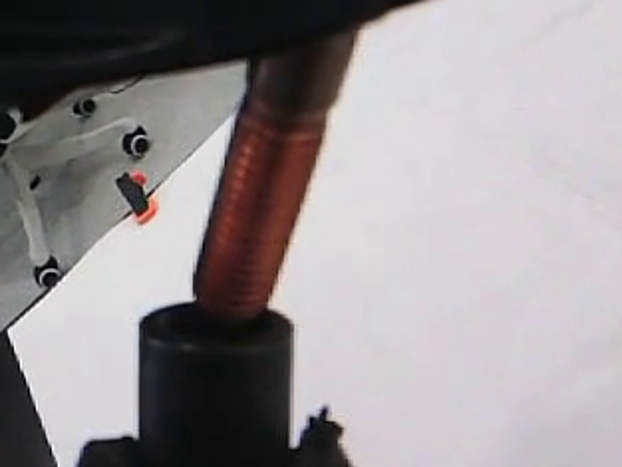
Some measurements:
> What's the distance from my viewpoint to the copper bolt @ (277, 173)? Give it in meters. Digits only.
0.098
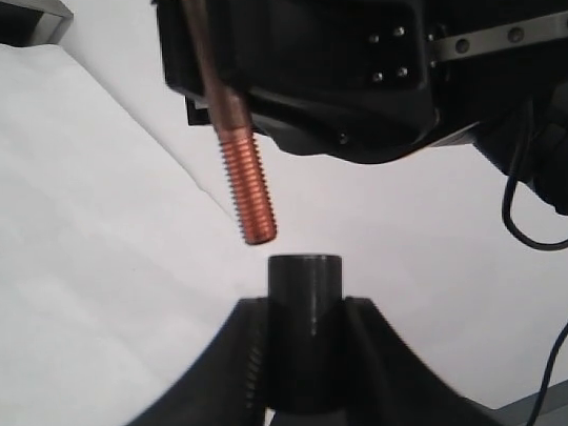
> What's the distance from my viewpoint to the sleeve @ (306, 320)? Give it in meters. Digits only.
0.108
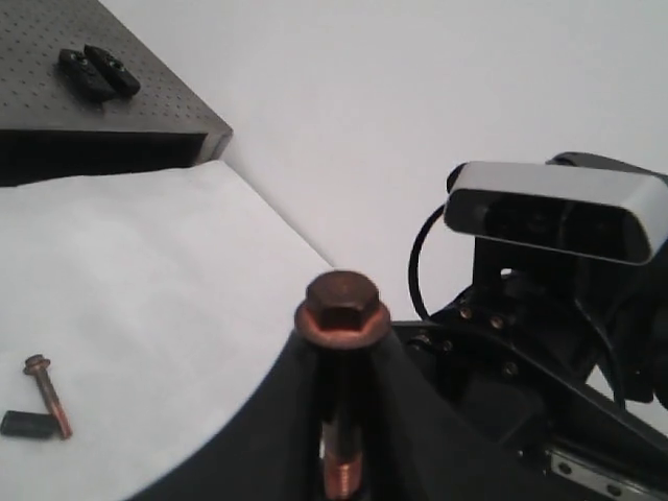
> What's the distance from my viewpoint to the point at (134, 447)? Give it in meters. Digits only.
0.440
